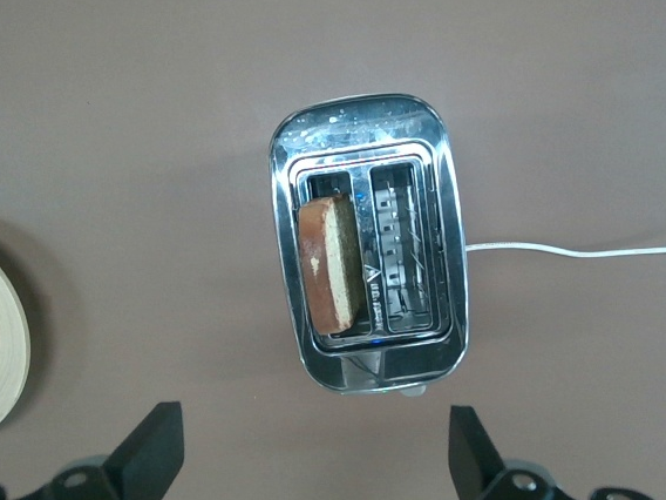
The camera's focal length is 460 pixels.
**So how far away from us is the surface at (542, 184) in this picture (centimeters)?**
53.5 cm

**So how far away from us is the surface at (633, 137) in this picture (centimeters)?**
52.1 cm

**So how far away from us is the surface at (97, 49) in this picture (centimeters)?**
55.0 cm

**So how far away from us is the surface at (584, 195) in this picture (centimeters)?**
53.4 cm

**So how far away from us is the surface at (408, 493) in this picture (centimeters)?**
60.0 cm

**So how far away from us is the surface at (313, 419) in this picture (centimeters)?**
59.5 cm

